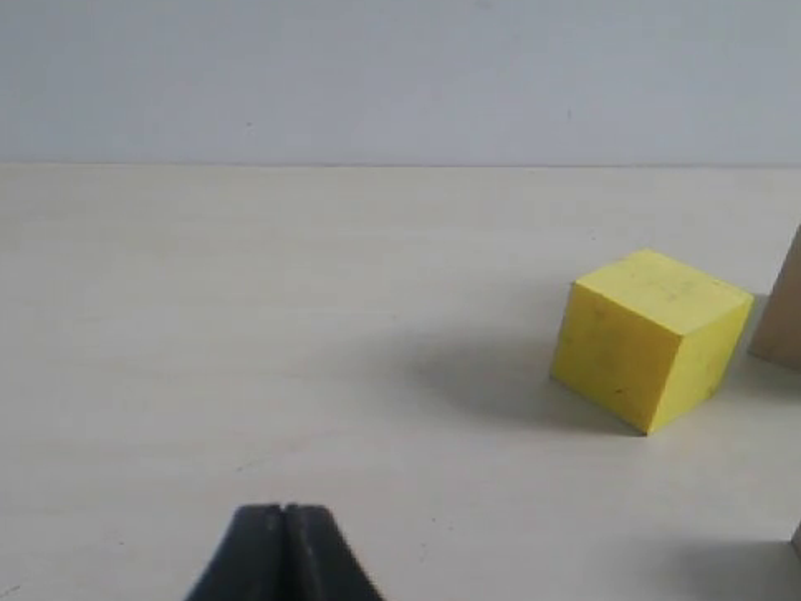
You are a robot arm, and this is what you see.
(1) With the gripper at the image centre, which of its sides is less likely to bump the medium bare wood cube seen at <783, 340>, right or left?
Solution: left
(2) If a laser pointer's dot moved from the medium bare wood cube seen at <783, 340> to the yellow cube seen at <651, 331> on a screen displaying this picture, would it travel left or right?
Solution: left
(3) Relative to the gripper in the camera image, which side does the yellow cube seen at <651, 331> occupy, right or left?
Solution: right
